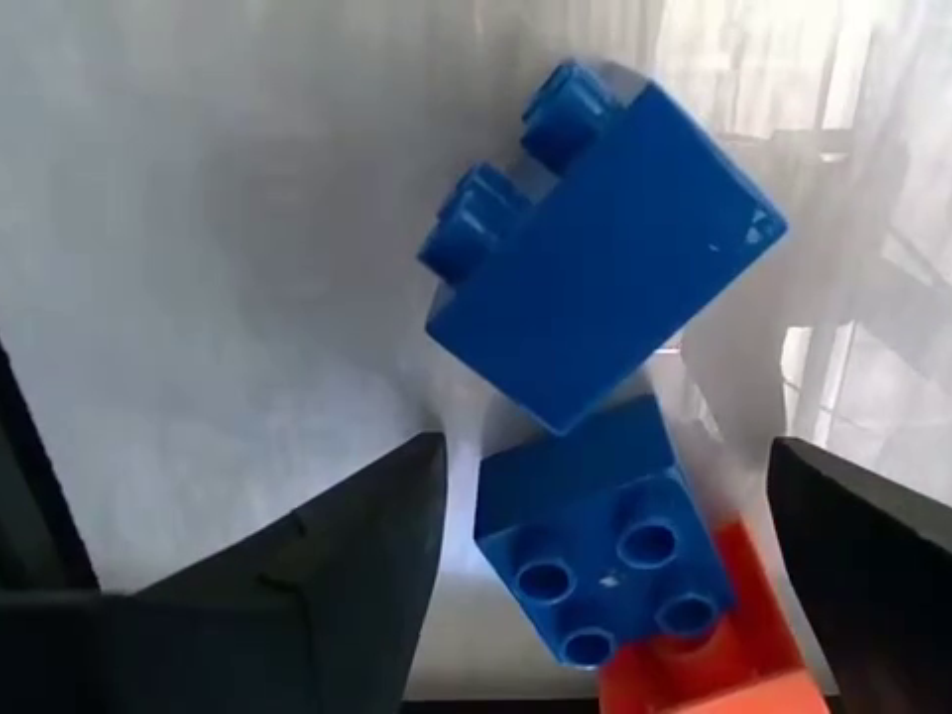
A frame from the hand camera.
Does the orange block located at (734, 673) have to be pushed rightward to align with the gripper, assuming the gripper remains in place?
No

Imagine sliding the blue block located at (594, 538) to where the orange block located at (734, 673) is: how far left/right, up/down and forward/back does it go, by the camera's axes? In m, please. Count right and down and forward as positive.
0.021, 0.021, 0.006

